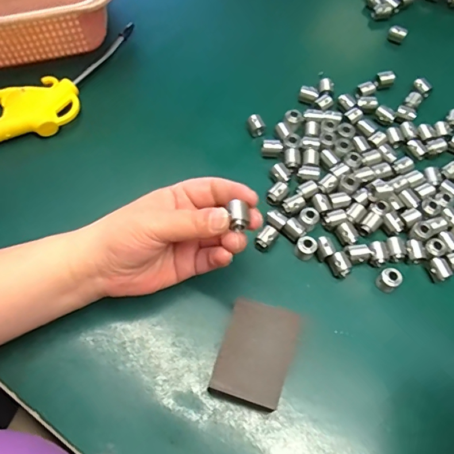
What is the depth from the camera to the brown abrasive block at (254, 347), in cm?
31.3
